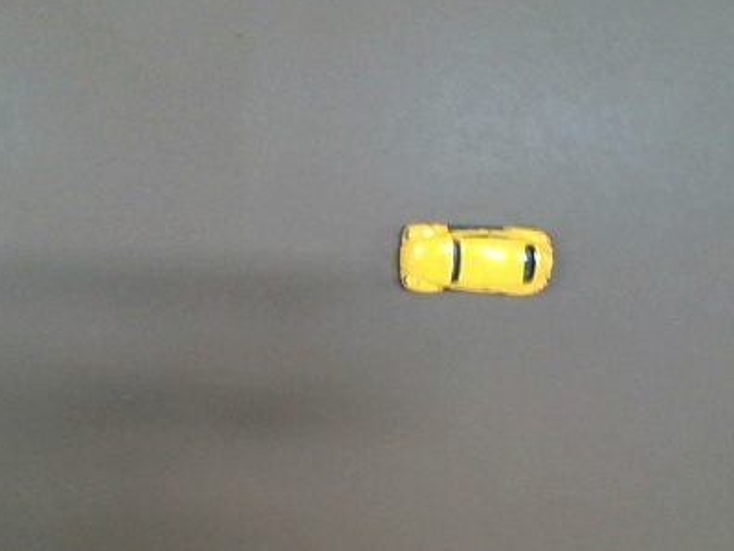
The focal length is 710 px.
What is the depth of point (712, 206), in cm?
49.2
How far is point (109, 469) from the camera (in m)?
0.552
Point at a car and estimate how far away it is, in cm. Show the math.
Pixel: (476, 258)
Edge pixels: (398, 256), (554, 262)
Size in pixels = √((554 - 398)² + (262 - 256)²) = 156 px
True size ≈ 10.5 cm
Distance from the camera = focal length · true size / size in pixels = 710 · 10.5 / 156 = 47.8 cm
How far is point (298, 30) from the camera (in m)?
0.484
